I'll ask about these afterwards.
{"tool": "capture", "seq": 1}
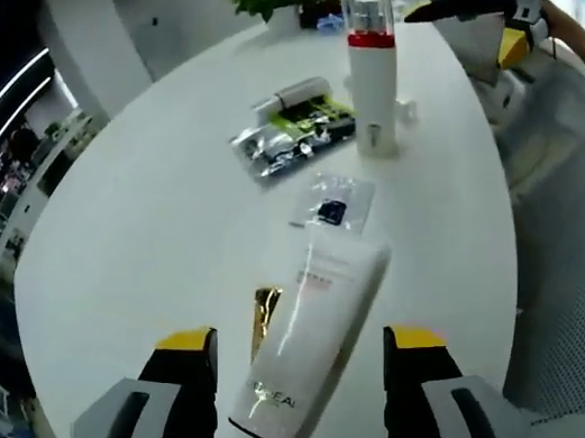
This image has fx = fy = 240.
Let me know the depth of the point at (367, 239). I'd say 7.2 inches.
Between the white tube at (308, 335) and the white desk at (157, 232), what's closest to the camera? That would be the white tube.
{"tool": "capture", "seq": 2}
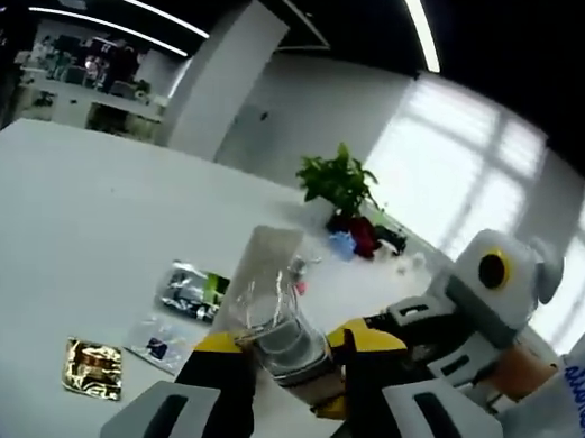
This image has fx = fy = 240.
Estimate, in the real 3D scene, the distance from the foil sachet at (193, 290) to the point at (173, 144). Around 100.7 inches.
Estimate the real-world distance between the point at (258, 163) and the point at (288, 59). Straight line: 68.0 inches.
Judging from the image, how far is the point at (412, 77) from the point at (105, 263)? ~117.4 inches
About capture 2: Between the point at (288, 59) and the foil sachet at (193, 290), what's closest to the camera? The foil sachet at (193, 290), by the look of it.
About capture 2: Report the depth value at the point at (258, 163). 120.4 inches, roughly.
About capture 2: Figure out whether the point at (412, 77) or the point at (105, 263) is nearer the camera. The point at (105, 263) is closest.
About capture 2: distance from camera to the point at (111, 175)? Roughly 18.7 inches from the viewpoint.
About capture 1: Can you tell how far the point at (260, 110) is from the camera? It's roughly 11.9 inches from the lens.
